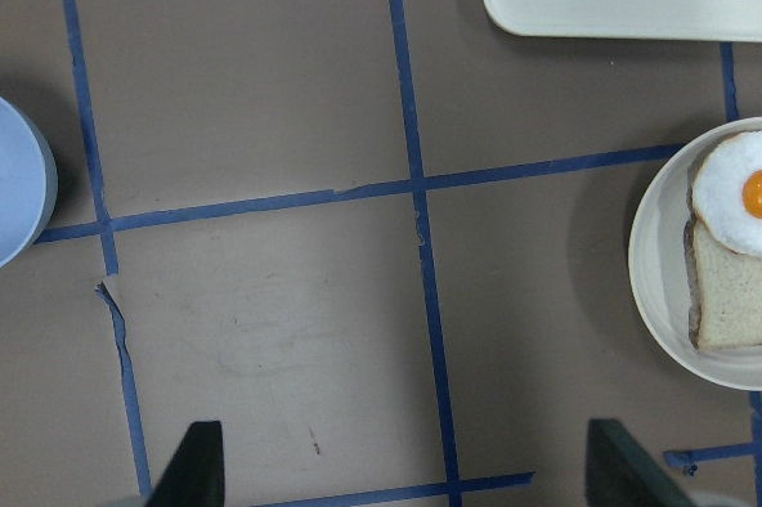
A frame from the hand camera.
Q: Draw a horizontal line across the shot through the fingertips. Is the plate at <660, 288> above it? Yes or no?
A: yes
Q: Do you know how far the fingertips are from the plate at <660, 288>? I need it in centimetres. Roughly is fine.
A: about 36 cm
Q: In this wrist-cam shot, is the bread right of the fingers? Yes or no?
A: yes
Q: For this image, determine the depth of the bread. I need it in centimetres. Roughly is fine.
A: about 43 cm
